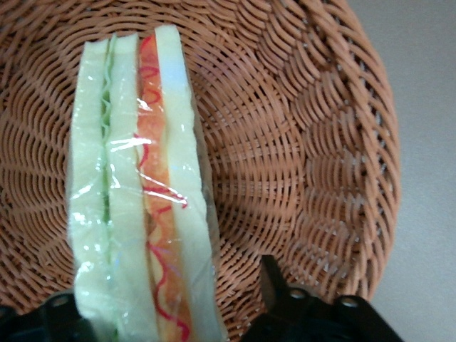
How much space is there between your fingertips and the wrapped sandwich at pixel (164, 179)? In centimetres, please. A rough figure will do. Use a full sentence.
The Euclidean distance from the gripper fingertips to the wrapped sandwich at pixel (164, 179) is 8 centimeters.
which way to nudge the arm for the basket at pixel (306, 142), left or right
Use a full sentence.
In this image, the basket at pixel (306, 142) sits on the gripper's right.
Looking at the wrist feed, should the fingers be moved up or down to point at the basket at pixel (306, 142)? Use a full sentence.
To point straight at the basket at pixel (306, 142), the robot's hand shifts in its camera picture up.
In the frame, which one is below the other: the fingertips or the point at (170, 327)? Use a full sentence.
The point at (170, 327) appears below the fingertips in the frame.
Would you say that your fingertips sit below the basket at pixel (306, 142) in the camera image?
Yes.
